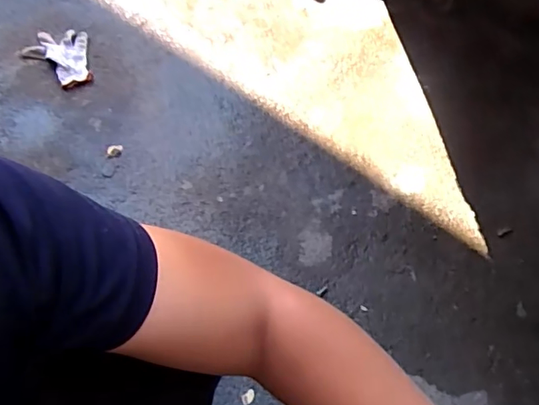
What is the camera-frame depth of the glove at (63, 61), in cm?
110.7
